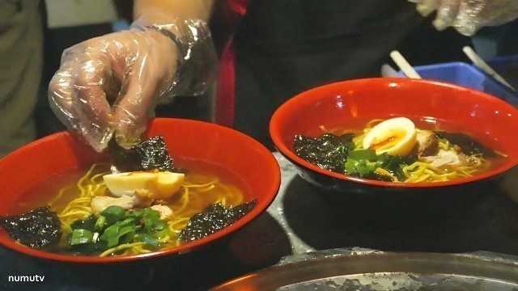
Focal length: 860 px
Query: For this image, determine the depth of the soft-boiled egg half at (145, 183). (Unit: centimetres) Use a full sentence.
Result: From the viewpoint of this photo, the soft-boiled egg half at (145, 183) is 60.8 cm away.
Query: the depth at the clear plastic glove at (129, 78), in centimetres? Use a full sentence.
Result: The clear plastic glove at (129, 78) has a depth from the camera of 66.7 cm.
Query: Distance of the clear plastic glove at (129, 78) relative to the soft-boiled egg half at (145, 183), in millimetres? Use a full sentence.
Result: The soft-boiled egg half at (145, 183) and the clear plastic glove at (129, 78) sit about 100 mm from each other.
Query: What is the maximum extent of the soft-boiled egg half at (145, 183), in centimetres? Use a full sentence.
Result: Measured end to end, the soft-boiled egg half at (145, 183) is approximately 5.6 cm.
